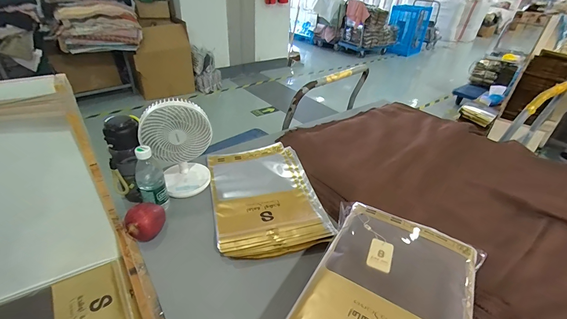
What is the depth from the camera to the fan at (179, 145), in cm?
71.7
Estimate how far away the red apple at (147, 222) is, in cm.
64.0
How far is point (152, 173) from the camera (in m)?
0.638
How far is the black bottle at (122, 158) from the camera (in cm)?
68.7
